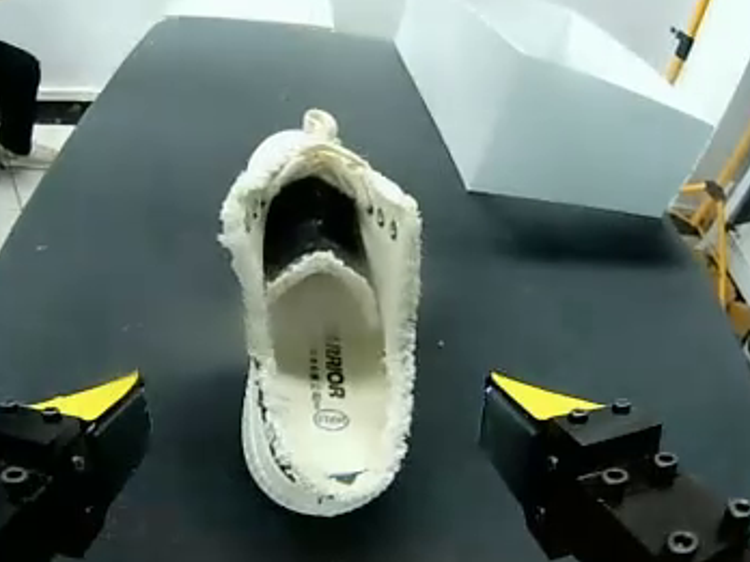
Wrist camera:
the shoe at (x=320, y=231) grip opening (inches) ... 3.0
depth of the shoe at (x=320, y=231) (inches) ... 9.4
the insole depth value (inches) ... 8.2
